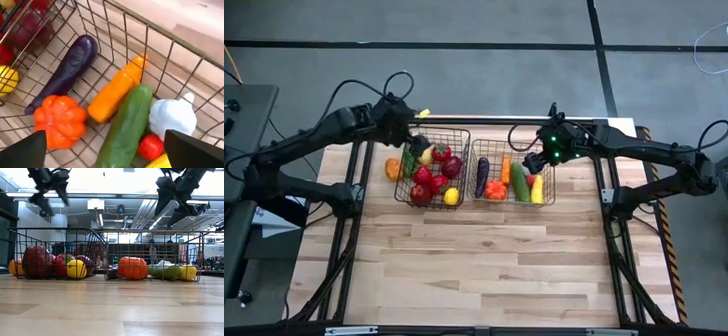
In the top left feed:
Operator: how should the end effector move to reach the purple eggplant seen at x=70, y=69, relative to itself
Robot: Left by 43mm; up by 4mm; forward by 205mm
Operator: Vertical offset of the green cucumber seen at x=122, y=140 w.r.t. gripper axis, tool frame.
Robot: Down by 76mm
Operator: The green cucumber seen at x=122, y=140 sits on which side of the fingers, left or right?
Robot: Right
Operator: How far does the orange pepper seen at x=59, y=121 sit from the gripper fingertips?
Robot: 163mm
Operator: what's the side-to-side gap from the fingers to the orange carrot seen at x=119, y=87
Robot: Right by 32mm
